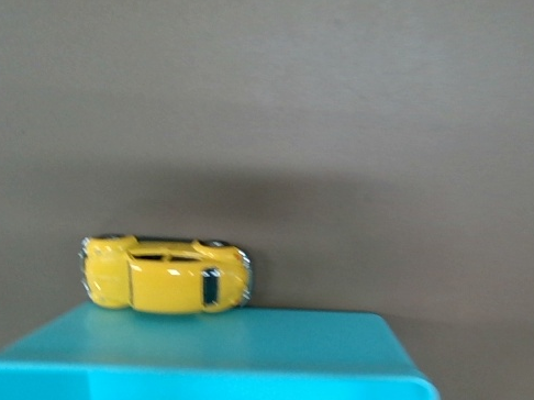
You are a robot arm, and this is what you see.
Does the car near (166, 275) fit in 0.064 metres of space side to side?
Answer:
yes
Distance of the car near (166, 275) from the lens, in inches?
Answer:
Close to 10.4 inches.
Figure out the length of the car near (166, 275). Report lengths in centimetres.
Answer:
About 10.7 centimetres, I think.
